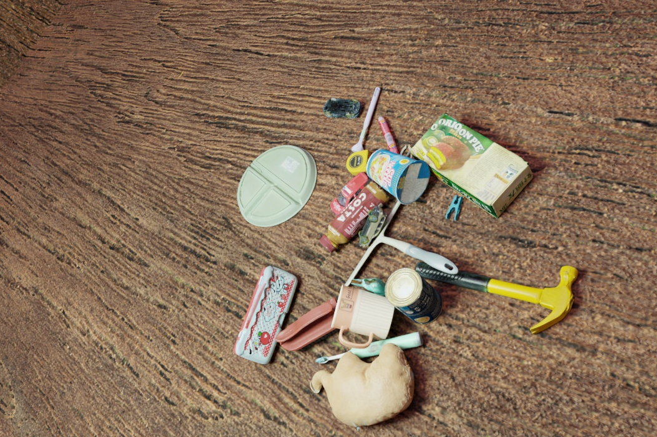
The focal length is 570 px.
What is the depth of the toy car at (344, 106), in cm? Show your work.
Edge pixels: (323, 107), (360, 109)
Actual span: about 9.3 cm
Apparent span = sqrt((360 - 323)^2 + (109 - 107)^2) = 37 px
Distance from the camera = focal length * actual span / apparent span = 570 * 9.3 / 37 = 143.3 cm
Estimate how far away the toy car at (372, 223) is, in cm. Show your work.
Edge pixels: (382, 205), (360, 246)
Actual span: about 9.8 cm
Apparent span = sqrt((382 - 360)^2 + (246 - 205)^2) = 47 px
Distance from the camera = focal length * actual span / apparent span = 570 * 9.8 / 47 = 118.9 cm
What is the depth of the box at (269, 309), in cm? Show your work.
Edge pixels: (282, 269), (249, 360)
Actual span: about 20.4 cm
Apparent span = sqrt((282 - 249)^2 + (360 - 269)^2) = 97 px
Distance from the camera = focal length * actual span / apparent span = 570 * 20.4 / 97 = 119.9 cm
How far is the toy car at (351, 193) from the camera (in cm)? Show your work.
Edge pixels: (365, 173), (332, 211)
Actual span: about 11.3 cm
Apparent span = sqrt((365 - 332)^2 + (211 - 173)^2) = 50 px
Distance from the camera = focal length * actual span / apparent span = 570 * 11.3 / 50 = 128.8 cm
